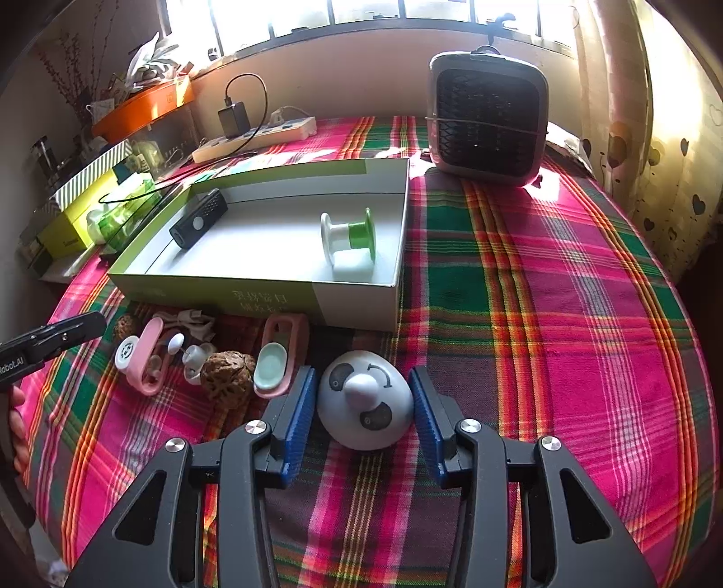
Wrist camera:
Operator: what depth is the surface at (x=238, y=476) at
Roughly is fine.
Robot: 6 cm.
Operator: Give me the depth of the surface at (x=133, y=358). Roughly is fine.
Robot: 13 cm.
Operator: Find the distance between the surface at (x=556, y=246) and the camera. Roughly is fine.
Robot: 17 cm.
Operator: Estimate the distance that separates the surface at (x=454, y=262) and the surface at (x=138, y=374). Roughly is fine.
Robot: 21 cm.
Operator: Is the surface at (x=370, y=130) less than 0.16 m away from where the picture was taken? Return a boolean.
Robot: False
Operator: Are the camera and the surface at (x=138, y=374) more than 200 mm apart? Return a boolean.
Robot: False
